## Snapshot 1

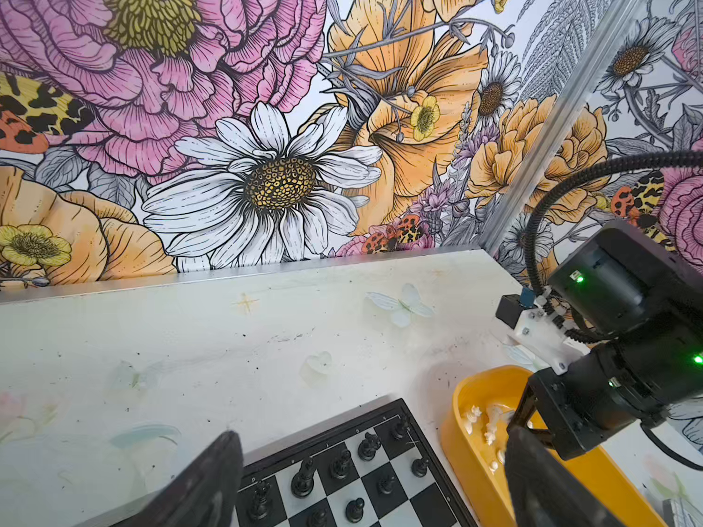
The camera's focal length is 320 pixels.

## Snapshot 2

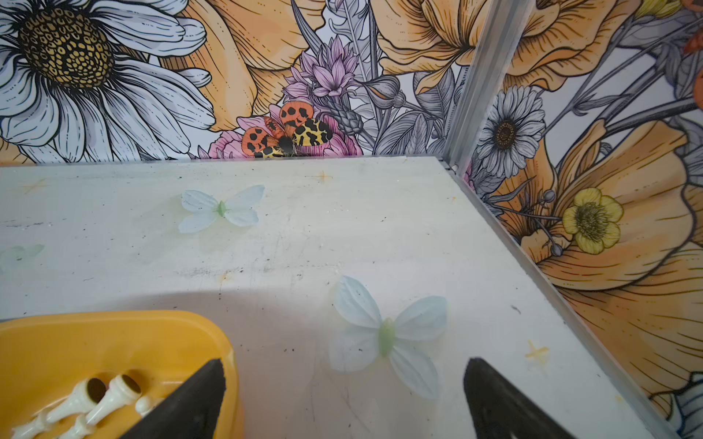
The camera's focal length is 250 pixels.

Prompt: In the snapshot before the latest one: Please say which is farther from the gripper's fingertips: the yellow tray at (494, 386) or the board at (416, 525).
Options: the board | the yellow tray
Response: the yellow tray

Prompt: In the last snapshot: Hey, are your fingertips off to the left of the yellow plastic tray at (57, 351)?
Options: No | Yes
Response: No

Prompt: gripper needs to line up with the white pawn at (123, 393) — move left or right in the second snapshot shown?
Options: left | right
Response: left

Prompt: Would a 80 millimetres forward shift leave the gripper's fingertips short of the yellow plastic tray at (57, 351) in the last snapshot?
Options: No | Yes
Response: No

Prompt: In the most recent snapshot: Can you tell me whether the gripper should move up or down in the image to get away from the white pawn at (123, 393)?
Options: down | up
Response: up

